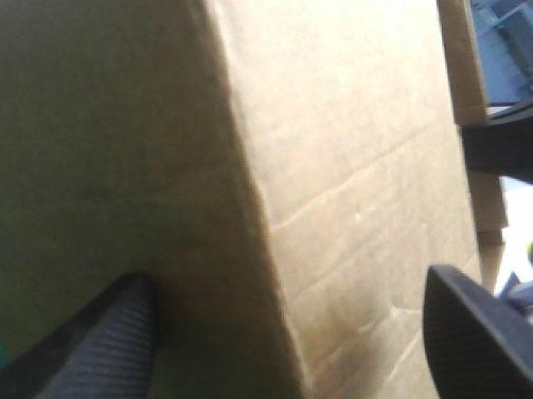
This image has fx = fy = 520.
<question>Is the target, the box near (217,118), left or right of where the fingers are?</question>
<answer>left</answer>
